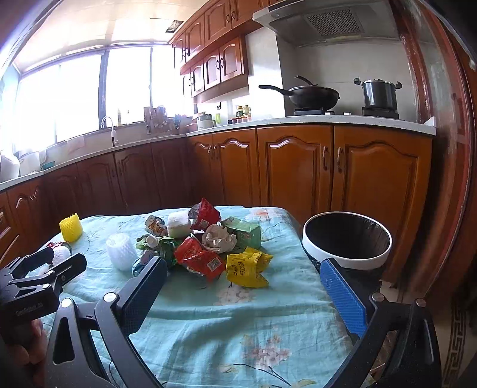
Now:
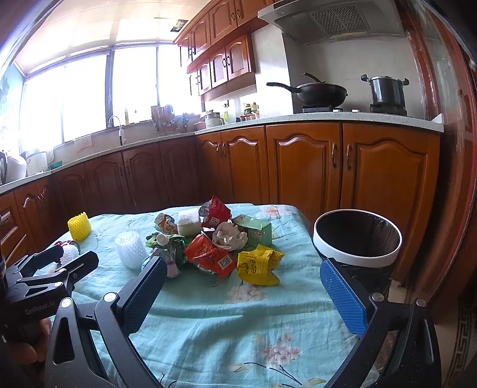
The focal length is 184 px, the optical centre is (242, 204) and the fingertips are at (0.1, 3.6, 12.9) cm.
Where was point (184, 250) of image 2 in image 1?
[173, 252]
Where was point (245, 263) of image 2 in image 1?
[233, 265]
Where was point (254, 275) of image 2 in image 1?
[243, 277]
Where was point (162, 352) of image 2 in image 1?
[153, 353]
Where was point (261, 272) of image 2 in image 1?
[249, 274]
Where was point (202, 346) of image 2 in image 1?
[191, 348]
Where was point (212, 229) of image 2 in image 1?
[201, 231]
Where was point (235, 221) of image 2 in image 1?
[224, 223]
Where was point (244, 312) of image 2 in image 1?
[232, 313]
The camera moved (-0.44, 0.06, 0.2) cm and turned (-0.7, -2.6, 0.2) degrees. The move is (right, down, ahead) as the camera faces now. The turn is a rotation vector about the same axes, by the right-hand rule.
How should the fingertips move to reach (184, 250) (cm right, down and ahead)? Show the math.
Same point in image 1: (173, 252)
Lens distortion: small
Corrected for the turn = (173, 252) rotated by (0.7, 2.6, -0.2) degrees = (183, 249)
Parallax in x = 183 - 184 = -1 px, too small to triangulate
Depth by eye ≈ 29.4 cm
Right of the camera ≈ -9.9 cm
Down from the camera ≈ 7.8 cm
Offset = (right, down, depth) - fingertips = (-9.9, 7.8, 29.4) - (0.1, 3.6, 12.9) = (-10.0, 4.2, 16.5) cm
Would closing now pinch that exact spot? no
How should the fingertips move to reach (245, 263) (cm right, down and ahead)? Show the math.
Same point in image 1: (233, 265)
Lens distortion: small
Corrected for the turn = (233, 265) rotated by (0.7, 2.6, -0.2) degrees = (242, 262)
Parallax in x = 242 - 245 = -3 px, too small to triangulate
Depth by eye ≈ 25.2 cm
Right of the camera ≈ 0.4 cm
Down from the camera ≈ 8.3 cm
Offset = (right, down, depth) - fingertips = (0.4, 8.3, 25.2) - (0.1, 3.6, 12.9) = (0.3, 4.7, 12.3) cm
Would closing now pinch that exact spot? no
